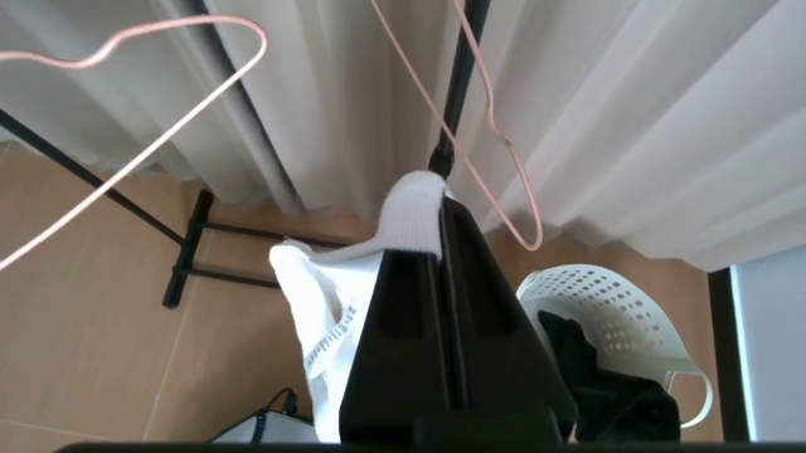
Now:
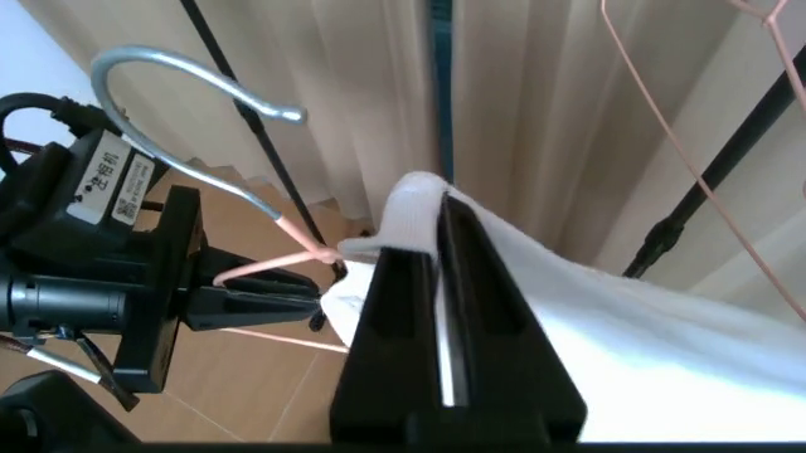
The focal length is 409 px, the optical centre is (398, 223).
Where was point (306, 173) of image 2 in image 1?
[105, 139]
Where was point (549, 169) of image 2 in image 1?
[356, 100]
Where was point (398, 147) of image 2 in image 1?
[194, 98]
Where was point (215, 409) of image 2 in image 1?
[73, 420]
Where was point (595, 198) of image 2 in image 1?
[409, 121]
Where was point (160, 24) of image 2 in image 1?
out of view
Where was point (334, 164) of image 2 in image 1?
[132, 125]
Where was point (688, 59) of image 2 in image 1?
out of view
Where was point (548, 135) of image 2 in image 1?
[339, 66]
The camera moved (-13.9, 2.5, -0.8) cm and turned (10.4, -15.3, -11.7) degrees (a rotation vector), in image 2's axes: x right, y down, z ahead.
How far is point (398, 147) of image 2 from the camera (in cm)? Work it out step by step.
Match in image 1: (194, 98)
Lens distortion: small
With the camera's turn undone = (194, 98) rotated by (-10.4, 15.3, 11.7) degrees = (340, 159)
Parallax in x = 340 - 398 = -58 px
Pixels from centre = 340 - 398 = -58 px
Depth = (focal length * move right - pixels from centre * move ahead) / parallax = (409 * (-13.9) - (-58) * (-0.8)) / (-58) = (-5685.1 - 46.4) / (-58) = -5731.5 / (-58) = 98.8 cm
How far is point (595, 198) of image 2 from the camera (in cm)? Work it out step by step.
Match in image 1: (409, 121)
Lens distortion: small
With the camera's turn undone = (409, 121) rotated by (-10.4, 15.3, 11.7) degrees = (533, 210)
Parallax in x = 533 - 595 = -62 px
Pixels from centre = 533 - 398 = 135 px
Depth = (focal length * move right - pixels from centre * move ahead) / parallax = (409 * (-13.9) - 135 * (-0.8)) / (-62) = (-5685.1 - (-108)) / (-62) = -5577.1 / (-62) = 90.0 cm
